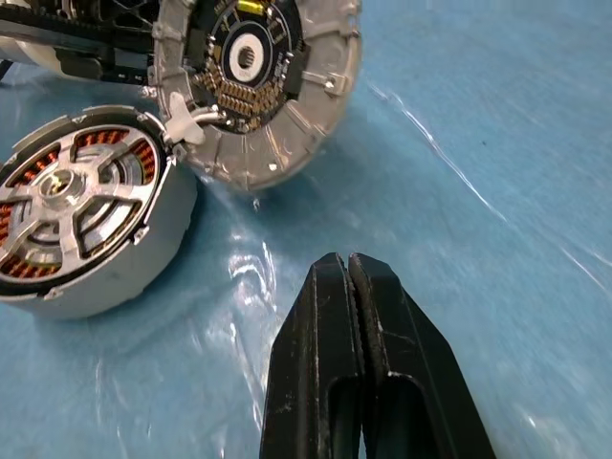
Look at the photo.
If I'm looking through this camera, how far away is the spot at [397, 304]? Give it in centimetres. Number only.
7.2
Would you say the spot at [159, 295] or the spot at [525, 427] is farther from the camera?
spot at [159, 295]
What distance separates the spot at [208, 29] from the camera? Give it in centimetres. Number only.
14.0
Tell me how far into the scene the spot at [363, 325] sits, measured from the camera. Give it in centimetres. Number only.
7.0
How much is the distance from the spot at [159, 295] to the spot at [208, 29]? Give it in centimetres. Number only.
11.0
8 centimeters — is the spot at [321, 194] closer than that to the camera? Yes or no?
No.
